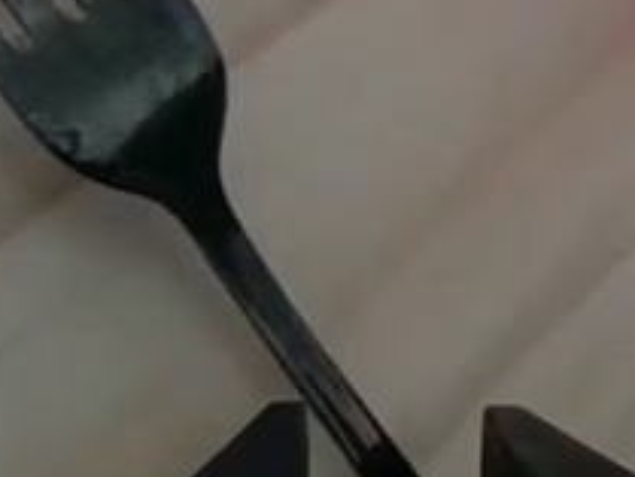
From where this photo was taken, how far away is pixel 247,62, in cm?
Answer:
13.5 centimeters
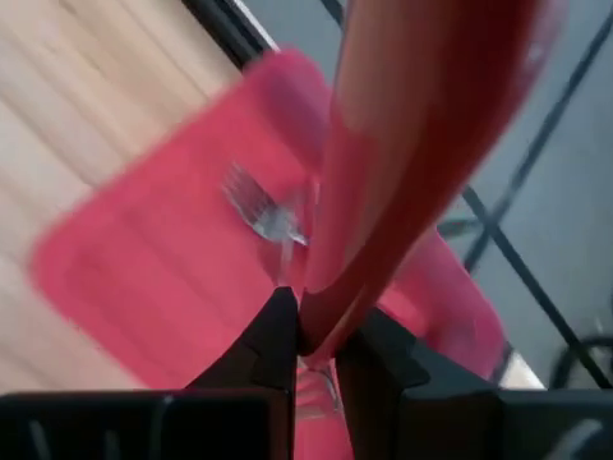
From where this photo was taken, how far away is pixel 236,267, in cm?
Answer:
27.2 centimeters
